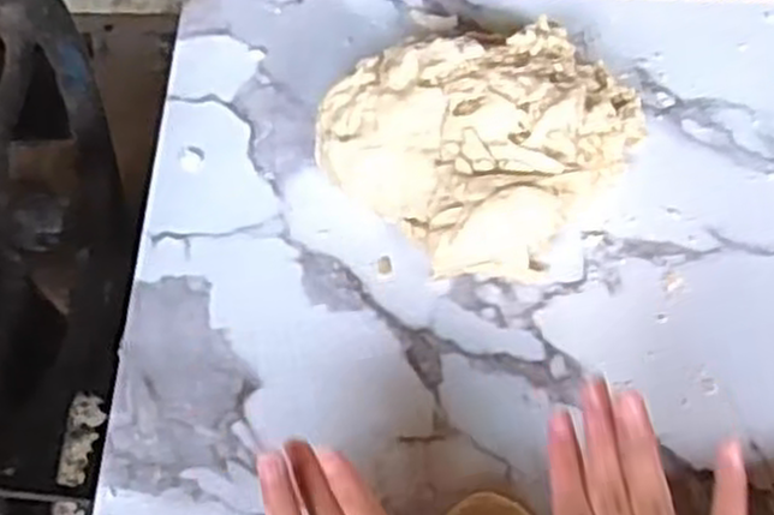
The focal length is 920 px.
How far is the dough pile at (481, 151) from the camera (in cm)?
48.3
